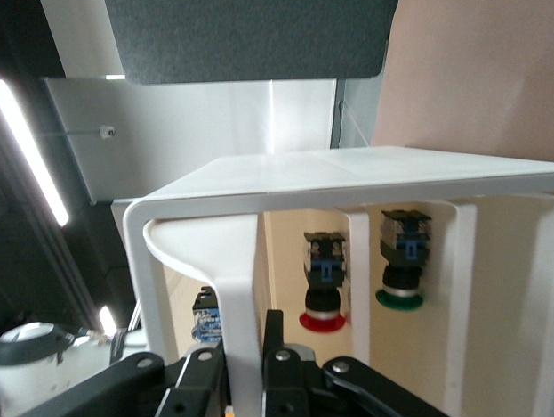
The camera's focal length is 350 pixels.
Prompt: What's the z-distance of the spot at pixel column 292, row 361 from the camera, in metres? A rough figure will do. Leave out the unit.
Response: 0.11

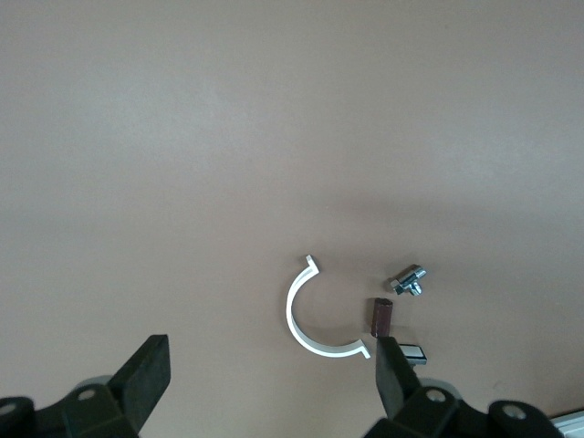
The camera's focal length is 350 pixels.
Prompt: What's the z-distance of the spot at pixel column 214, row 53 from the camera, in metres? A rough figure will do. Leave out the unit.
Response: 0.53

